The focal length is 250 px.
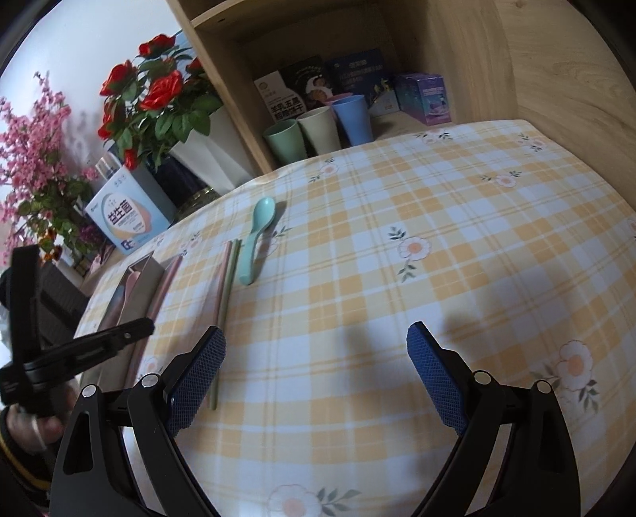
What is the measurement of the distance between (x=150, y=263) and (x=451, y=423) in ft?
1.42

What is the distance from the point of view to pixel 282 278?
0.25 meters

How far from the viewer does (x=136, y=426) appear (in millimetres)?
44

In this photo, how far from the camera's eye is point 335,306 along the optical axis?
0.20 meters

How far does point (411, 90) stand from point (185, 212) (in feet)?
2.23

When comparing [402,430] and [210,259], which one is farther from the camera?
[210,259]

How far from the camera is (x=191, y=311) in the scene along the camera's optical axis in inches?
10.71

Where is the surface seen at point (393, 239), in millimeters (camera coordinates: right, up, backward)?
(77, 24, -229)

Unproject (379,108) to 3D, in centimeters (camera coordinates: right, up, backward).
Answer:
(18.2, 43.3, -57.0)

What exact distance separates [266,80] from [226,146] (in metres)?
0.23

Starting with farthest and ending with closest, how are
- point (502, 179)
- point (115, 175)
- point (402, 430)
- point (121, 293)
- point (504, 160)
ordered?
point (115, 175) > point (121, 293) > point (504, 160) > point (502, 179) > point (402, 430)

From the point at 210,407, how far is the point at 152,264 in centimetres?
28.4

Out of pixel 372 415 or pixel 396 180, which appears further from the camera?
pixel 396 180

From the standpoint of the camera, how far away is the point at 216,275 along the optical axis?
302 mm

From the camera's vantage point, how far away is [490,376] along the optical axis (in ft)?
0.21

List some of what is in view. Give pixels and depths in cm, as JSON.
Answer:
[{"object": "green chopstick", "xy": [227, 294], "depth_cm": 26.5}, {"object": "teal spoon", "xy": [254, 239], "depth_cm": 28.7}]

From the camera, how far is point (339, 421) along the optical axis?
13.7cm

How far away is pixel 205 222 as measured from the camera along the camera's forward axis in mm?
440
